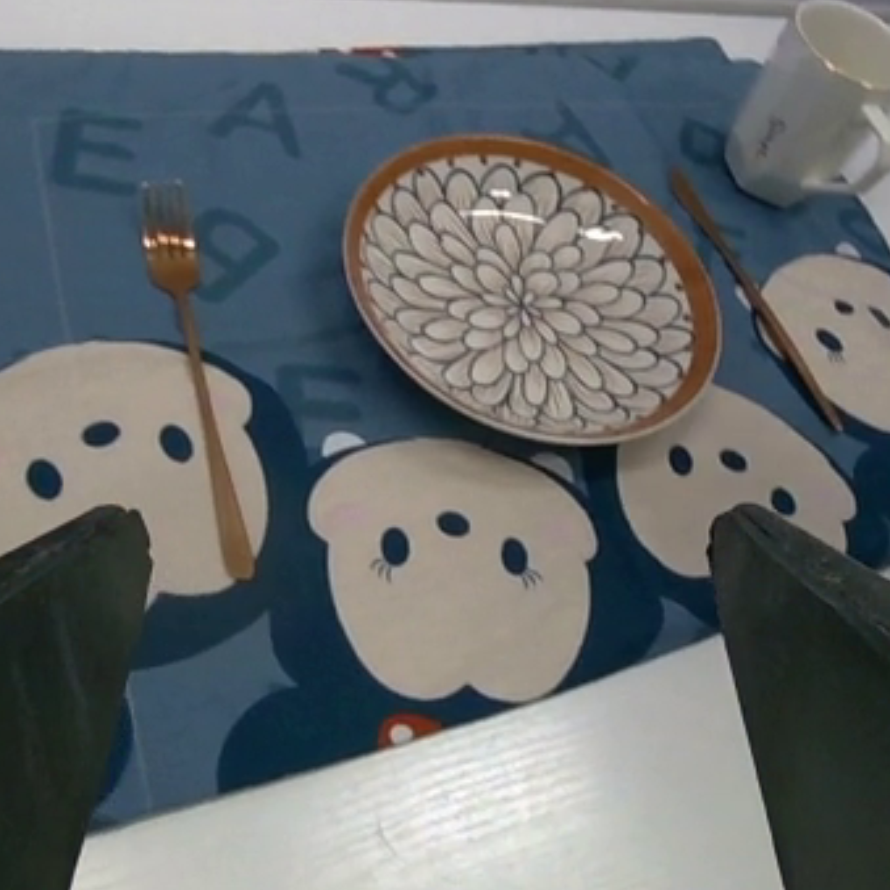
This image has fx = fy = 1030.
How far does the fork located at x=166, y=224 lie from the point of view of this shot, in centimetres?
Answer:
51.9 cm
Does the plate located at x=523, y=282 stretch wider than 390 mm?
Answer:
no
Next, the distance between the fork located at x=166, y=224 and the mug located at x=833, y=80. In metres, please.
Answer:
0.383 m
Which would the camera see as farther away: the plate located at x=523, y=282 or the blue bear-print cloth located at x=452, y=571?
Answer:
the plate
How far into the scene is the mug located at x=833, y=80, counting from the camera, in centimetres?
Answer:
59.1 cm
